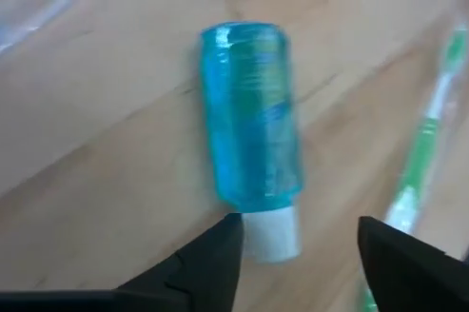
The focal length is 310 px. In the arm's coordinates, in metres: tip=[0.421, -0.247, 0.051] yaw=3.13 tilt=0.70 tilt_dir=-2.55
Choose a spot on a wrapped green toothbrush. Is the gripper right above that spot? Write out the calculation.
Wrapped green toothbrush: at (424, 161)
Where the gripper would land: (288, 225)
Offset right in the picture: about 0.100 m
Offset up in the picture: about 0.028 m
Picture right, in the arm's axes = (cos(yaw), sin(yaw)) = (cos(3.13), sin(3.13)) = (-1.000, 0.012)
Picture up, in the arm's axes = (-sin(yaw), cos(yaw)) = (-0.012, -1.000)
Move = offset right * picture right + offset up * picture up = 0.100 * (-1.000, 0.012) + 0.028 * (-0.012, -1.000) = (-0.100, -0.027) m
New position = tip + move = (0.421, -0.247) + (-0.100, -0.027) = (0.321, -0.274) m
Distance to move = sqrt((-0.100)^2 + (-0.027)^2) = 0.104 m
Lined up (within 0.02 m)? 0.104 >= 0.02, so no
